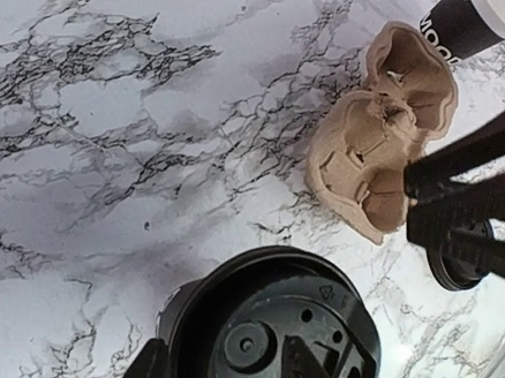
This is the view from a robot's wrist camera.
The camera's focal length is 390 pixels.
Q1. Which direction should the marble at (x=115, y=62) be nudged, left or right, to bring it sideways toward the brown cardboard cup carrier at (x=377, y=129) in the picture?
A) right
B) left
A1. A

Q2. Is the right half of the image free of the brown cardboard cup carrier at (x=377, y=129)?
A) no
B) yes
A2. A

Q3. After turning the picture upside down, would the marble at (x=115, y=62) end up nearer the top edge than the brown cardboard cup carrier at (x=377, y=129)?
A) no
B) yes
A3. A

